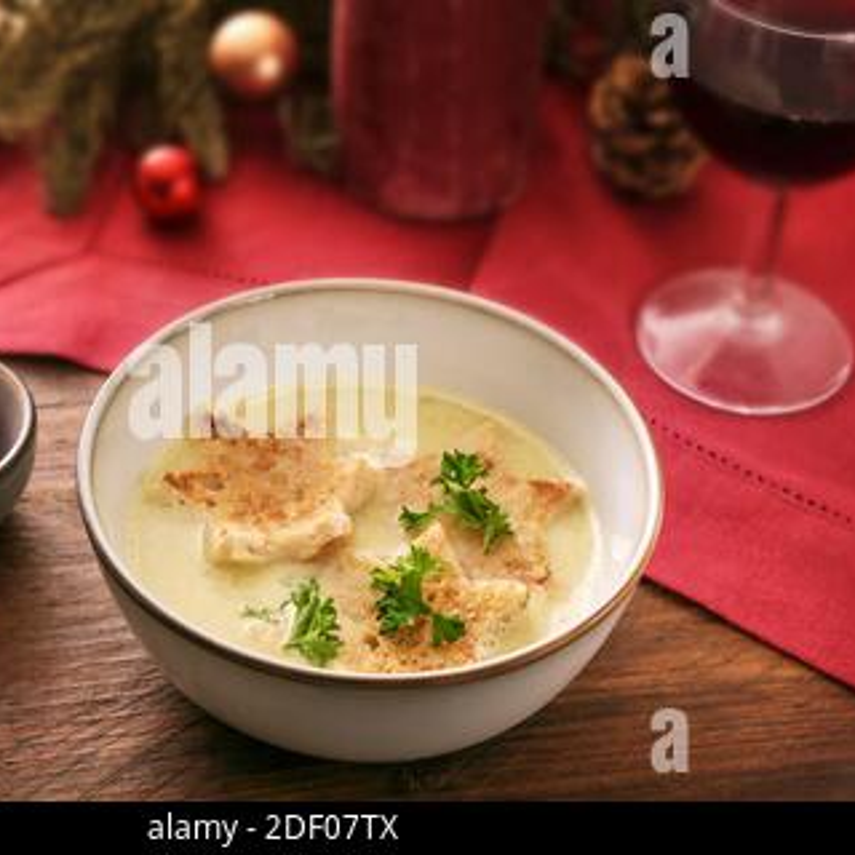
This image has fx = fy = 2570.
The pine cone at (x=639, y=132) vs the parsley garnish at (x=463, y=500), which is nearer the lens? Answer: The parsley garnish.
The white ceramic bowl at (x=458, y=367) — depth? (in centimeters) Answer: 76.9 cm.
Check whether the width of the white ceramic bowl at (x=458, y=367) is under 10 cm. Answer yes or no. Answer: No.
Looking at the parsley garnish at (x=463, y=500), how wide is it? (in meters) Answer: 0.027 m.
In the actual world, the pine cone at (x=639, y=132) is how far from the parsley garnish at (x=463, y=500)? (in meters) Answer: 0.224 m.
